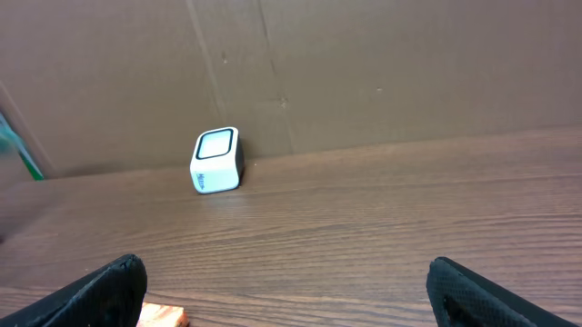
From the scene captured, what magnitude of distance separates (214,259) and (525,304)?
37.5 cm

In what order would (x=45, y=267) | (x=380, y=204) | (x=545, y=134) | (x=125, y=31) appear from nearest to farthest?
(x=380, y=204) < (x=45, y=267) < (x=545, y=134) < (x=125, y=31)

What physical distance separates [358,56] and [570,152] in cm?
36.1

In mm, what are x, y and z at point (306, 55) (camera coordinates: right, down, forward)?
(34, -204, 564)

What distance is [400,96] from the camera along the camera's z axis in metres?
0.559

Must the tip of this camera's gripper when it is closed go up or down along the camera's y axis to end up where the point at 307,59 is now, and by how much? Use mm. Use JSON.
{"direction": "up", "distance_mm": 233}

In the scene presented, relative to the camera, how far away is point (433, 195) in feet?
1.370

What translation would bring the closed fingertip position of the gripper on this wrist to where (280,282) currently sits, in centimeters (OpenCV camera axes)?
(-0.9, 10.1, 23.9)

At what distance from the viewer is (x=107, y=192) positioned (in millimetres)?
687

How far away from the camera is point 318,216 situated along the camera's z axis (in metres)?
0.429

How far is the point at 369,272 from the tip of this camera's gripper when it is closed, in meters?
0.256

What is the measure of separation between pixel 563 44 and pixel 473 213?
344 millimetres

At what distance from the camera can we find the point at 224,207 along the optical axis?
20.11 inches

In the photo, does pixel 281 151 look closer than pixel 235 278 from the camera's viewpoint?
No

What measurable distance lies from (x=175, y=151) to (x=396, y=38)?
0.557 meters

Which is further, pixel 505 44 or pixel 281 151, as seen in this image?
pixel 281 151

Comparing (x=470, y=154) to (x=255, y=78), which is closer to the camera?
(x=470, y=154)

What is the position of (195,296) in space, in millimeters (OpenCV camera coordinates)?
(-108, 155, 339)

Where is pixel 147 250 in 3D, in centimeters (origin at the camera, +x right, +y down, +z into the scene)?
(-21.2, 13.3, 44.3)

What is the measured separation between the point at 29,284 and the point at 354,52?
25.12 inches

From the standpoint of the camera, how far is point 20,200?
0.764 meters

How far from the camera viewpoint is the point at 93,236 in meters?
0.512

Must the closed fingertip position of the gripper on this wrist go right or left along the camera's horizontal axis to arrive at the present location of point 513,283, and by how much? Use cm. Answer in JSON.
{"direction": "right", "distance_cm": 20.9}

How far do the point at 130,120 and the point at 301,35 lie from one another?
473 millimetres

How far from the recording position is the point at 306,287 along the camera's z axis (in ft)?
1.048

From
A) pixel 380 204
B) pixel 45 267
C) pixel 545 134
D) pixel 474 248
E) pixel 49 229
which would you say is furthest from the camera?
pixel 49 229

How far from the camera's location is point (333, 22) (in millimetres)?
527
